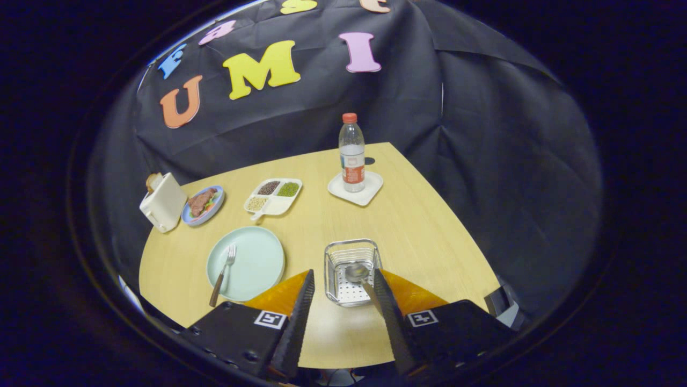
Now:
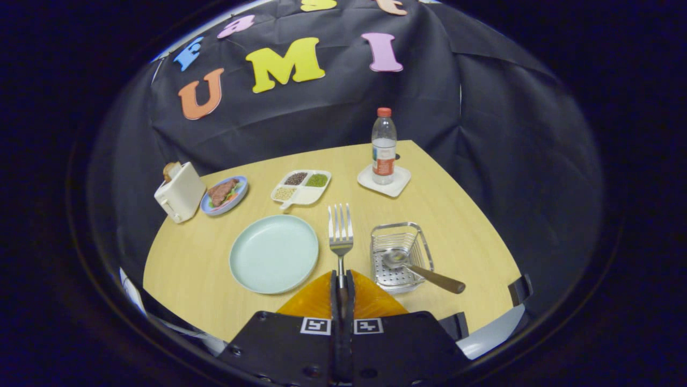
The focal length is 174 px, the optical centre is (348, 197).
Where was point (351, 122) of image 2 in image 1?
[327, 126]
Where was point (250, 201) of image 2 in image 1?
[226, 211]
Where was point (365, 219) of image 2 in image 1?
[333, 229]
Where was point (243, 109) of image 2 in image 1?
[221, 116]
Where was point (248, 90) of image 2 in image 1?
[225, 97]
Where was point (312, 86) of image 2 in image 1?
[288, 90]
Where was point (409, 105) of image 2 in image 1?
[388, 106]
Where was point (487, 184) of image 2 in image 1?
[470, 185]
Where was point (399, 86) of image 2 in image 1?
[377, 87]
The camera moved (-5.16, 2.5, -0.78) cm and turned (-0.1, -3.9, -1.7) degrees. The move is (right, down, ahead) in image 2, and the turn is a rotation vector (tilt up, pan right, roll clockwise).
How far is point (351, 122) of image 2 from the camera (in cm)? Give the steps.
In image 1: (327, 126)
Lens distortion: too large to triangulate
Depth ≈ 79.2 cm
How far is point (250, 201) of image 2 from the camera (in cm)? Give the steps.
In image 1: (226, 211)
Lens distortion: too large to triangulate
Depth ≈ 49.0 cm
